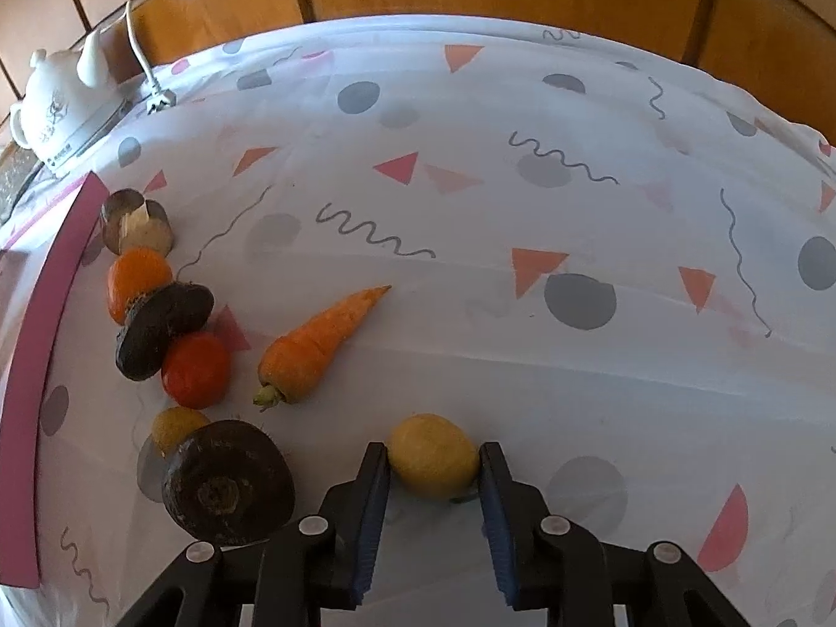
Q1. Would swinging the camera left bring the dark round beet closer to the middle of the image?
A1. yes

Q2. After flipping this image so left swaps with right, is the dark round beet on the right or left?
A2. right

Q3. To put the red tomato at (196,368) on the opposite side of the yellow lemon in the camera's view, should it be moved right or left?
A3. right

Q4. Using the usual image convention with the origin at the top-left corner, which has a greater row index: the dark round beet or the red tomato at (196,368)?
A4. the dark round beet

Q5. In a Ken Burns effect going from the yellow lemon to the red tomato at (196,368), does the view drift right or left?
A5. left

